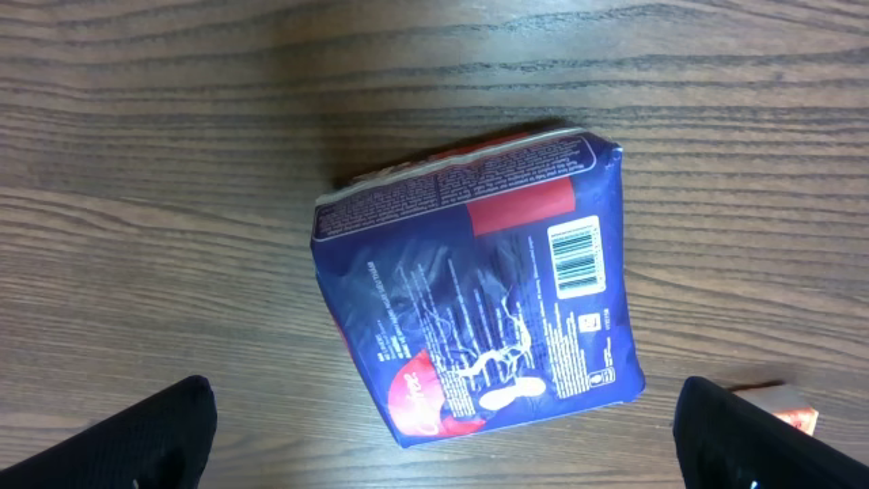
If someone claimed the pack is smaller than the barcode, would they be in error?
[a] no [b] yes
[b] yes
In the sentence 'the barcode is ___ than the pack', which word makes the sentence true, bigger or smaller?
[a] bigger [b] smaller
[b] smaller
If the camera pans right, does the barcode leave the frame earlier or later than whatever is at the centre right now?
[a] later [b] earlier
[a] later
